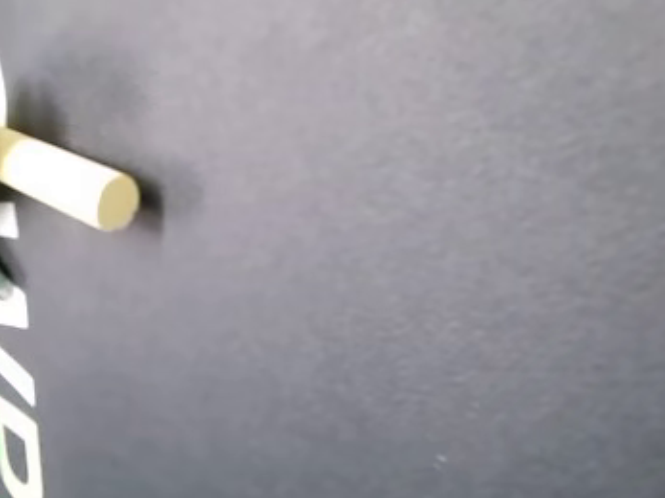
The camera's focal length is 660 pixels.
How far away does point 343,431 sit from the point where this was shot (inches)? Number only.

3.9

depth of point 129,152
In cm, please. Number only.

10.9

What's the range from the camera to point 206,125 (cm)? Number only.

9.9

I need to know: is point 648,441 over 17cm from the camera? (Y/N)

N

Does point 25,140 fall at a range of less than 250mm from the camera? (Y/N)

Y

